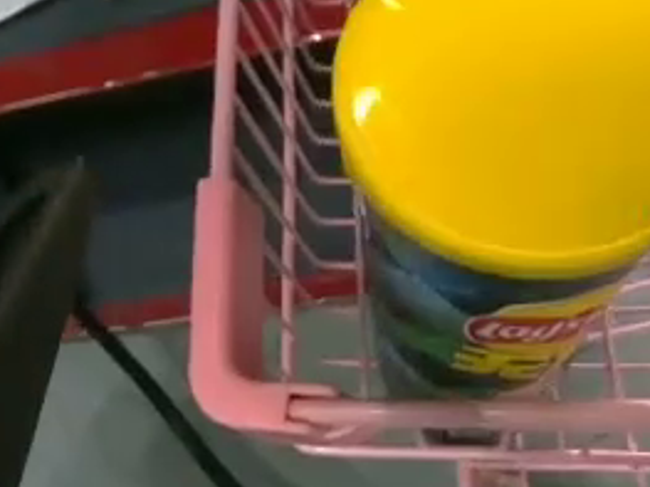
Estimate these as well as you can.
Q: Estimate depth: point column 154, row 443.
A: About 1016 mm
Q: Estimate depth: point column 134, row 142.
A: About 1011 mm
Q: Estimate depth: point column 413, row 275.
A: About 158 mm
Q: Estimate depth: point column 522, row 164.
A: About 139 mm
